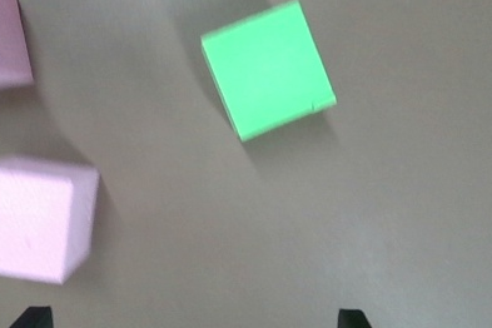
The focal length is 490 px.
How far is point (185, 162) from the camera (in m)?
0.341
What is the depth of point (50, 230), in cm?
28.1
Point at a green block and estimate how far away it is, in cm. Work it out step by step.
Location: (267, 69)
Edge pixels: (248, 19), (288, 121)
Size in pixels = sqrt((288 - 248)^2 + (121 - 19)^2) = 110 px
Physical size: about 6.3 cm
Depth = focal length * physical size / size in pixels = 490 * 6.3 / 110 = 28.1 cm
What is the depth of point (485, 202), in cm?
34.9
